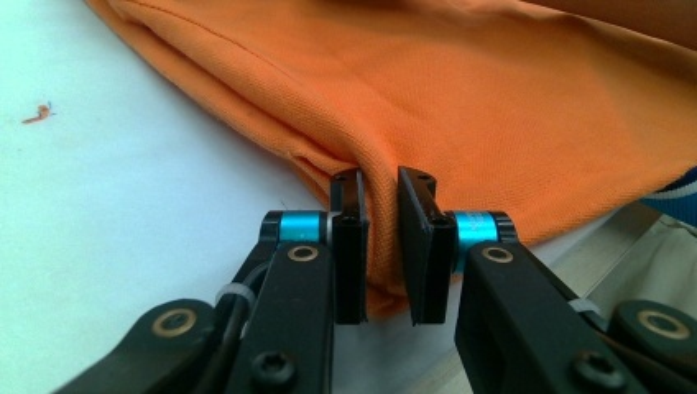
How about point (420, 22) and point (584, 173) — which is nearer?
point (584, 173)

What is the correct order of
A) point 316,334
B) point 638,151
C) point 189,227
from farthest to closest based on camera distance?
point 638,151
point 189,227
point 316,334

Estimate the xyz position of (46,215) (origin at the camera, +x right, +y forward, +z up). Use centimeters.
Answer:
(-8.9, 10.5, -0.6)

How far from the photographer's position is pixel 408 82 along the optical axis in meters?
0.151

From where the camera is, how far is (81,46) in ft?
0.546

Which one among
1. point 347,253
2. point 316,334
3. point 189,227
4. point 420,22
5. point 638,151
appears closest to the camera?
point 316,334

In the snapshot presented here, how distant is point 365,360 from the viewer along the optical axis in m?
0.091

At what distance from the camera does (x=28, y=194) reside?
109mm

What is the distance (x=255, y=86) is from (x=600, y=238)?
0.437 feet

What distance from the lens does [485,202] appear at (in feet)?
0.363

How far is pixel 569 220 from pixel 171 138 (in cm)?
14.0

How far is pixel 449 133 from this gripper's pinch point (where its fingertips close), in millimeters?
42

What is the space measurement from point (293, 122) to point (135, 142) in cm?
6.5

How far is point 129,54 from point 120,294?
126 millimetres

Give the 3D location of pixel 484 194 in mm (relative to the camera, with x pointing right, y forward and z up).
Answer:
(43, 113, 1)

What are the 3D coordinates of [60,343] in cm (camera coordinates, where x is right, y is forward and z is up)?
(-6.8, 8.3, -3.4)

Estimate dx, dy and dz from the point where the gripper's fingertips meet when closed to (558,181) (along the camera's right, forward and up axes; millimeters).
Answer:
(62, 11, 7)

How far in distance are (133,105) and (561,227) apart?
163 millimetres

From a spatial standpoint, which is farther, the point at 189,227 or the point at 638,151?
the point at 638,151

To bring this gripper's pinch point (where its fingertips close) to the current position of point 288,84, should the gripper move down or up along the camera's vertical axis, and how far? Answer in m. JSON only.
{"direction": "up", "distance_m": 0.037}

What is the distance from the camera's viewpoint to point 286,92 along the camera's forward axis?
108 mm

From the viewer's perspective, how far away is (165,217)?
10.9 cm

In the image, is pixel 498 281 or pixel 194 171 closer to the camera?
pixel 498 281

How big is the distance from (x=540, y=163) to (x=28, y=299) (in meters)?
0.158

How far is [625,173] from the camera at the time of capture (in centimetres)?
12.9

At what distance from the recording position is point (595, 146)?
14.0cm

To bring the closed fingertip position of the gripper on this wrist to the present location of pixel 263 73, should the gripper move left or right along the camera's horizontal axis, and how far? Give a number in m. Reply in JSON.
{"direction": "left", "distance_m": 0.037}
